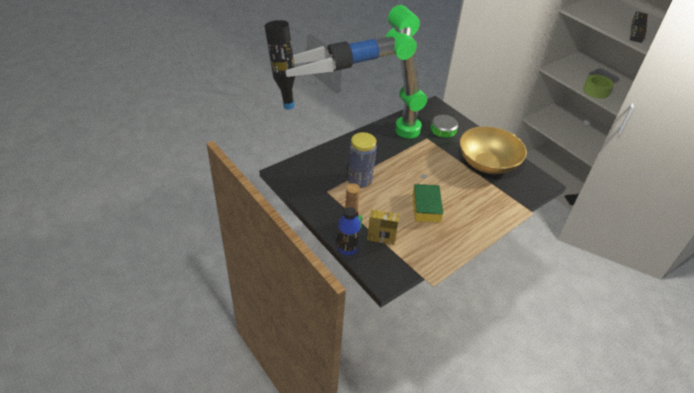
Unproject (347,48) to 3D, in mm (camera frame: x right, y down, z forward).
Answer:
(1, -381, 1414)

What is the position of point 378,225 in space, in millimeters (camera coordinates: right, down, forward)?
(80, 74, 1390)

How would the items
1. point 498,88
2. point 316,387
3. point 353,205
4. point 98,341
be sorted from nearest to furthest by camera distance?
point 353,205, point 316,387, point 98,341, point 498,88

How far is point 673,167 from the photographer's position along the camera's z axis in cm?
203.8

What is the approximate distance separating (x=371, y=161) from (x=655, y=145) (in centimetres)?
118.6

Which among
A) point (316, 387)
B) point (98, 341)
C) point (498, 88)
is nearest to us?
point (316, 387)

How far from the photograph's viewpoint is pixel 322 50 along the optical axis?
1.453m

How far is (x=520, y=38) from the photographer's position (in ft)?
7.676

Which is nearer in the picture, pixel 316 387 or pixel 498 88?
pixel 316 387

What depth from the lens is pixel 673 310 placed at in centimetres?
225.7

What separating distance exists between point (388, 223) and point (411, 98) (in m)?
0.465

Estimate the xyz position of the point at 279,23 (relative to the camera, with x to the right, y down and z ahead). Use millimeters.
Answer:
(-166, -425, 1345)

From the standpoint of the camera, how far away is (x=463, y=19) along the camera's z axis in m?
2.190

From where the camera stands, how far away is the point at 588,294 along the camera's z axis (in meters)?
2.294

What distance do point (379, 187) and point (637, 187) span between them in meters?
1.197

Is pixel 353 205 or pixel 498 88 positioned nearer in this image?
pixel 353 205

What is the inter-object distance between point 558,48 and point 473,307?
123.1cm

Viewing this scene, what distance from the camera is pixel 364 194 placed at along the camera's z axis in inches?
61.47

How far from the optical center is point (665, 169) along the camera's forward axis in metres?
2.059

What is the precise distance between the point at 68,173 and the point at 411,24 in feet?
6.444

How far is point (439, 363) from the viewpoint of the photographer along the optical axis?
203.1 centimetres

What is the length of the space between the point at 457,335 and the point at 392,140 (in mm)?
856
